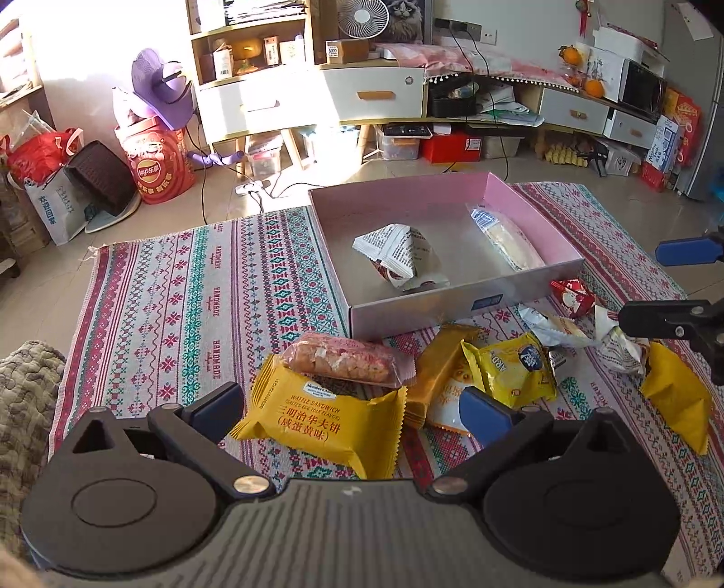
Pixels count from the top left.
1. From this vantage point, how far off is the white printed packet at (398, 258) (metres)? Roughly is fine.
The white printed packet at (398, 258) sits about 0.28 m away.
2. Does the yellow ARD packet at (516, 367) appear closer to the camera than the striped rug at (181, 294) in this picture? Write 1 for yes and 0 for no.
1
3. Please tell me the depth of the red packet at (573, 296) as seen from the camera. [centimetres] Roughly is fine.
27 cm from the camera.
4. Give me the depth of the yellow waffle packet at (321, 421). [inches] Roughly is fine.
The camera is 8 in from the yellow waffle packet at (321, 421).
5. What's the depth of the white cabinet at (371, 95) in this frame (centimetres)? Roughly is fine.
Somewhere near 99 cm.
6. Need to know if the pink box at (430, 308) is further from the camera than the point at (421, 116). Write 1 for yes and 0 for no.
0
